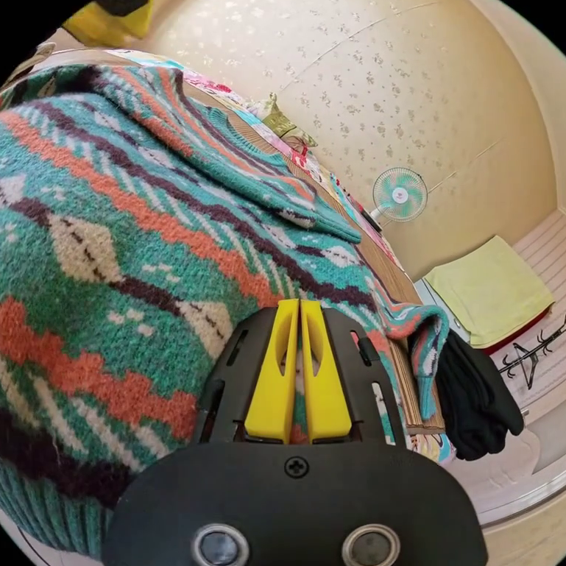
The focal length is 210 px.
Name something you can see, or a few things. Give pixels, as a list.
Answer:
- sweater (90,227)

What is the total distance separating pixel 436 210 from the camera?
1.868 meters

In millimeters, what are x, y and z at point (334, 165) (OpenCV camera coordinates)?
(473, -1134, 1794)

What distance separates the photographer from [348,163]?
1757 mm

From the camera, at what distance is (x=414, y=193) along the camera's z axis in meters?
1.431

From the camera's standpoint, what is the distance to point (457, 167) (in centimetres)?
150.8

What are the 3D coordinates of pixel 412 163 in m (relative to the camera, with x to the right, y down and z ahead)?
(1.249, -1.230, 1.638)

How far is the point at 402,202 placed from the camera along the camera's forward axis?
4.992ft

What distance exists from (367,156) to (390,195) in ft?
1.596

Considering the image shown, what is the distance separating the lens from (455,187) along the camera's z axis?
64.67 inches

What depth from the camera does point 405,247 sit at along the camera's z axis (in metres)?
2.223

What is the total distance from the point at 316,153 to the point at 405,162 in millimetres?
881

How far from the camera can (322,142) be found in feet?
5.447

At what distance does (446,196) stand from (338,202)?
1672 millimetres
